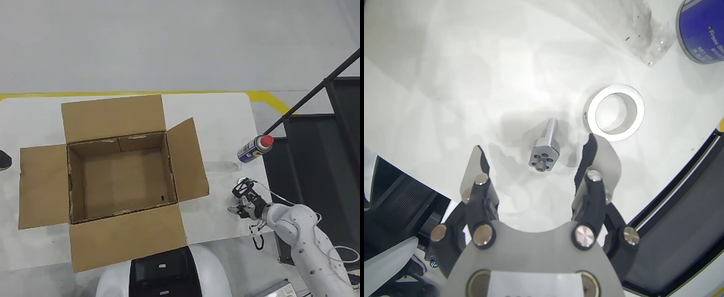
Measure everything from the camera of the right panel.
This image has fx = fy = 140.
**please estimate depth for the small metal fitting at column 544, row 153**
0.114 meters

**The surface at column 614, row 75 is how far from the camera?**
0.117 meters

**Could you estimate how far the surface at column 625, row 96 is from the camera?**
0.113 meters

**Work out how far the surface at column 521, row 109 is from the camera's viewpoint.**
0.133 meters

